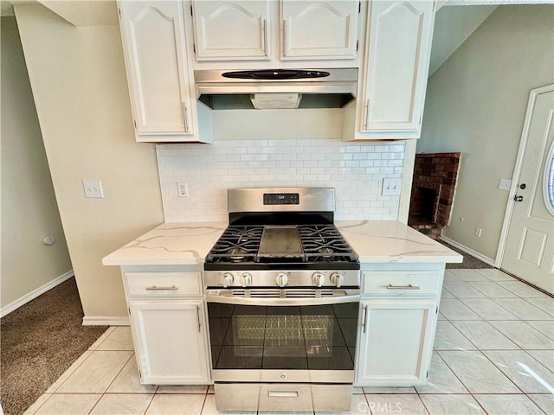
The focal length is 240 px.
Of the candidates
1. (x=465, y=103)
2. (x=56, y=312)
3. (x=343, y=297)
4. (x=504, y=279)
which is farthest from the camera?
(x=465, y=103)

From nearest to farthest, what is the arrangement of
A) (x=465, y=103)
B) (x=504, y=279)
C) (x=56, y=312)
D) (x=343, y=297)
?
(x=343, y=297) < (x=56, y=312) < (x=504, y=279) < (x=465, y=103)

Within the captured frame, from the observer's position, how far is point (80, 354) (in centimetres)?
179

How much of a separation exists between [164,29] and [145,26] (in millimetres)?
100

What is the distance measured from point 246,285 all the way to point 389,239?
35.0 inches

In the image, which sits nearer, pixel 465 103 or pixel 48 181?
pixel 48 181

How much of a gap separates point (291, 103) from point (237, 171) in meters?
0.61

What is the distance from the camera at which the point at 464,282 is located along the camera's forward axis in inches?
109

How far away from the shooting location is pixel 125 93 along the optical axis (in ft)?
5.46

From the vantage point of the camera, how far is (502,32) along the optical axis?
2938 millimetres

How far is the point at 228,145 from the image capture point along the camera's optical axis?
1745 mm

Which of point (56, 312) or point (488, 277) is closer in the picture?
point (56, 312)

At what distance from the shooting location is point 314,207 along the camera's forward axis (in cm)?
174

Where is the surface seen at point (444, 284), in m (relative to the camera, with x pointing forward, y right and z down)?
(2.71, 1.88, 0.87)

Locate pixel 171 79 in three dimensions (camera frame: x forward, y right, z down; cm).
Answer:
(136, -59, -72)

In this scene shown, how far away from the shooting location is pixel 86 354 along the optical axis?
5.88ft

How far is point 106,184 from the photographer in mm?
1826

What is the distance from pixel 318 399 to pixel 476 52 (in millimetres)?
4506

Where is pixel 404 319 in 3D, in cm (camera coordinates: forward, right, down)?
(131, 69, 61)

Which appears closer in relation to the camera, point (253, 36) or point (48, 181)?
point (253, 36)

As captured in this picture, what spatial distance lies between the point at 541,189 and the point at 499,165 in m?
0.57

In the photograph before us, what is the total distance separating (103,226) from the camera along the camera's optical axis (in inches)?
75.0

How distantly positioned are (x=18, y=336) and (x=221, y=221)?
194 centimetres
